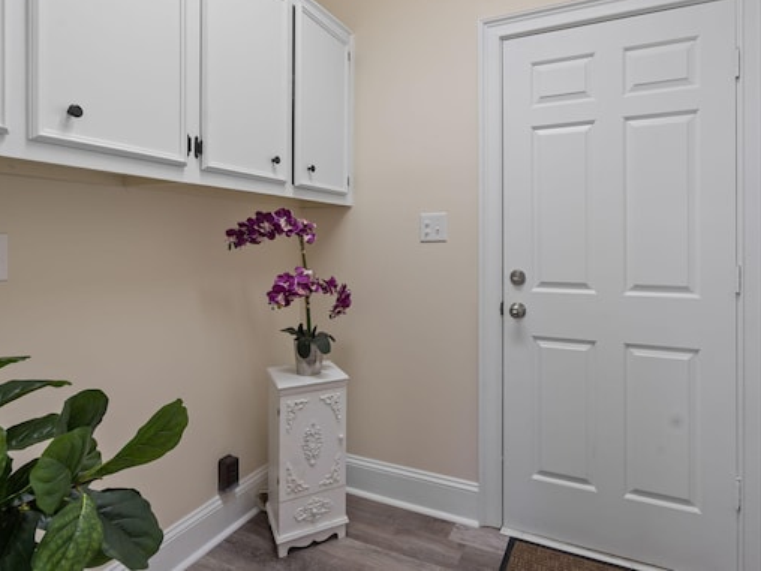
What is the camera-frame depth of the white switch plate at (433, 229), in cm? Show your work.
Edge pixels: (433, 212), (433, 242)
True span across the line of sight ≈ 13.1 cm
Span in the image = 242 - 212 = 30 px
Focal length ≈ 460 px
Distance = focal length * true span / span in the image = 460 * 13.1 / 30 = 200.9 cm
